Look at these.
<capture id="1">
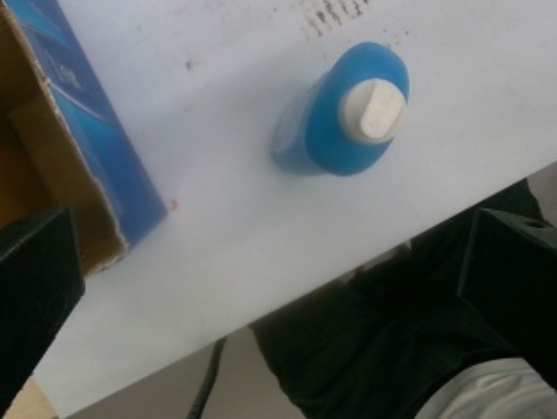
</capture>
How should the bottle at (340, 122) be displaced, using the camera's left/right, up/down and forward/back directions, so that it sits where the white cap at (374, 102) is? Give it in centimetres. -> 1.2 right, 0.6 up and 1.5 back
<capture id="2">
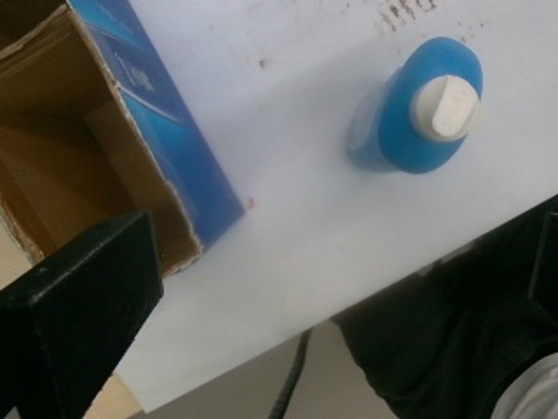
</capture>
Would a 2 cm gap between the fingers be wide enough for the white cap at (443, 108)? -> No.
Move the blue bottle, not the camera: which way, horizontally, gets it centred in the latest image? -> left
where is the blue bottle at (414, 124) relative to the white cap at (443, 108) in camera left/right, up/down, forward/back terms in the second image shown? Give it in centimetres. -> 1.0 left, 0.4 down and 1.6 forward
